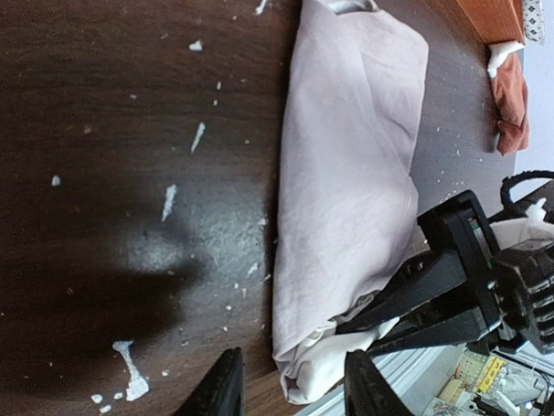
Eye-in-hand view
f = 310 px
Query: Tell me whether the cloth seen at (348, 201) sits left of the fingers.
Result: no
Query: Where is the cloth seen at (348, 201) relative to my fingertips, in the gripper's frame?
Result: right: 0.9 in, up: 1.3 in, forward: 2.2 in
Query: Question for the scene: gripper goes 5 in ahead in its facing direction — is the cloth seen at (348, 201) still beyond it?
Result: no
